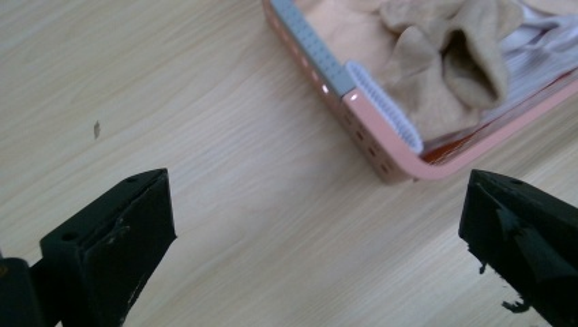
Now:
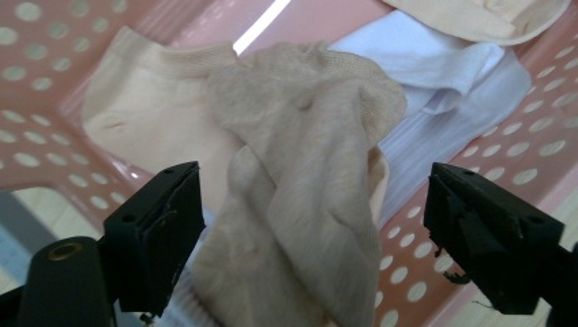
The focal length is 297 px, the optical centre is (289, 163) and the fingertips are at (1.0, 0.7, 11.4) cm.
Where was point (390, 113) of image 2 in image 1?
[512, 19]
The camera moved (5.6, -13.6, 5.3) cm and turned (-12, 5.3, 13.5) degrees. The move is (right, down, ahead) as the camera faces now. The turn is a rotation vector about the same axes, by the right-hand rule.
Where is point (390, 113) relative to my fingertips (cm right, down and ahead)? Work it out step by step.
Same point in image 1: (512, 19)
Lens distortion: small
Without the rotation = (512, 19) rotated by (12, -5.3, -13.5) degrees = (452, -107)
Parallax in y = -107 - 113 = -220 px
Pixels from centre = -107 - 163 = -270 px
Depth = (focal length · move down - pixels from centre · move ahead) / parallax = (297 · (-13.6) - (-270) · 5.3) / (-220) = (-4039.2 - (-1431)) / (-220) = -2608.2 / (-220) = 11.9 cm
Right of the camera = (x - centre x) · depth / focal length = (390 - 289) · 11.9 / 297 = 4.0 cm
Down from the camera = (y - centre y) · depth / focal length = (113 - 163) · 11.9 / 297 = -2.0 cm
Offset = (right, down, depth) - fingertips = (4.0, -2.0, 11.9) - (1.0, 0.7, 11.4) = (3.0, -2.7, 0.5) cm
Between the fingers? no
